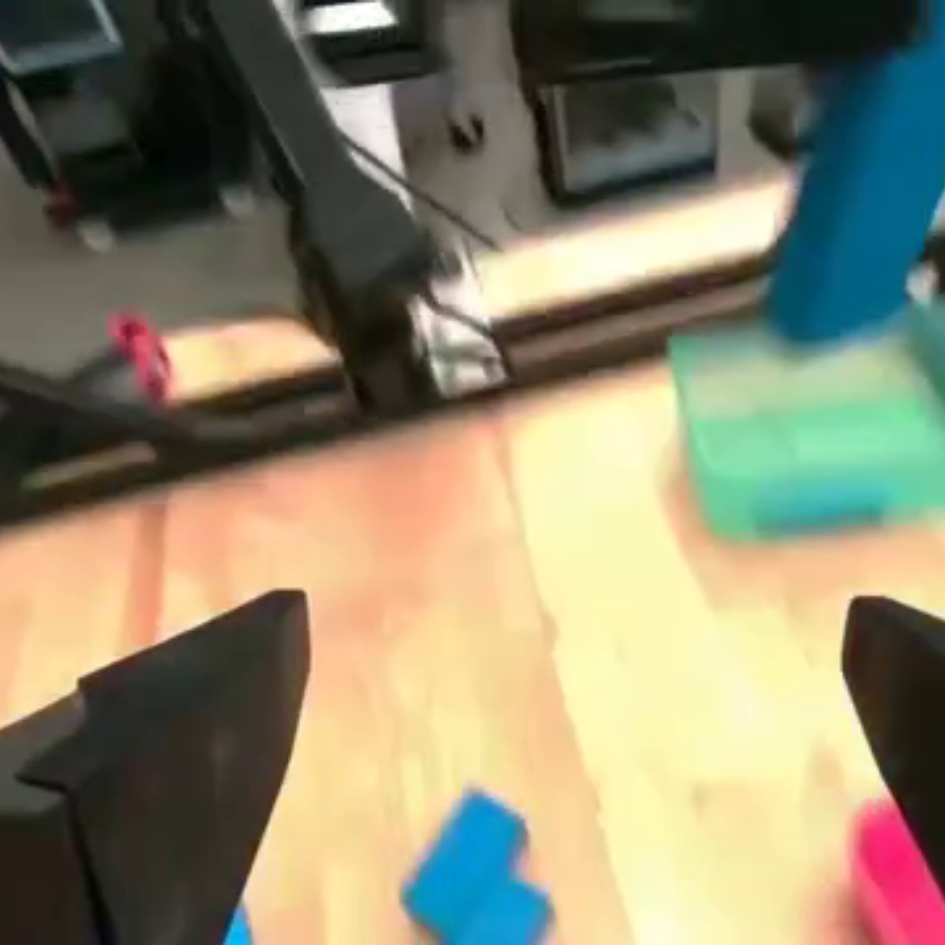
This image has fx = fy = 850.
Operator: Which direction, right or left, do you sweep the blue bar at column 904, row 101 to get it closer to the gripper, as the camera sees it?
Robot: left
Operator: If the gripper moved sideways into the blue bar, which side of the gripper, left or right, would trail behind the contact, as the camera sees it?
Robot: left
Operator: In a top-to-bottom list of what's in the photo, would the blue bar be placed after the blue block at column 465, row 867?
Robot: no
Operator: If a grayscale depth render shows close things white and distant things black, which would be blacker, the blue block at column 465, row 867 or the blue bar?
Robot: the blue block
